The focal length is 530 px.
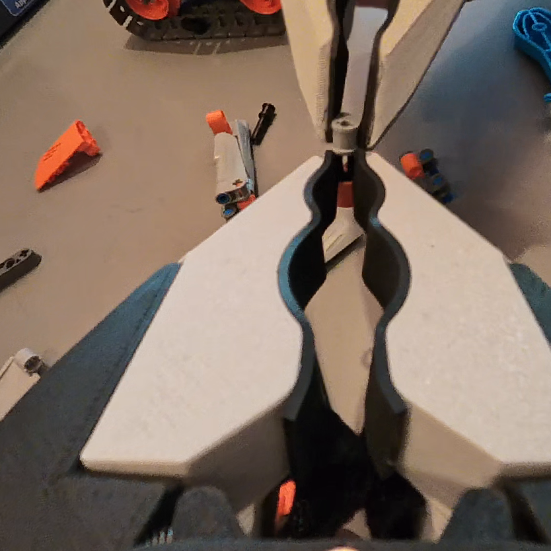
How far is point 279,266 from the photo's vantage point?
0.095 meters

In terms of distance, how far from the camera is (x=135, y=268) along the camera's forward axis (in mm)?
267

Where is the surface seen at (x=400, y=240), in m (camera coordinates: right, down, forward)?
(0.024, -0.007, 0.098)

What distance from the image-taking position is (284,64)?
31.0 centimetres

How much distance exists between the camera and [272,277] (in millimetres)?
93

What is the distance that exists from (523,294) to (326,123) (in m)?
0.077

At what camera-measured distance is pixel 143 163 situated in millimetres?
302

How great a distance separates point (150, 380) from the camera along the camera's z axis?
7.9 cm

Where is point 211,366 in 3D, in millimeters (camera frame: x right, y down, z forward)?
(-8, 12, 79)

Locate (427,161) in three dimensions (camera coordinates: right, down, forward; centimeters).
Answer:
(7.0, -5.2, 23.0)

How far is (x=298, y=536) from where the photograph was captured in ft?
0.622

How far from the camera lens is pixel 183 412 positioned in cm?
7.4

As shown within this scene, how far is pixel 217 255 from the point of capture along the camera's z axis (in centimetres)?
9.9
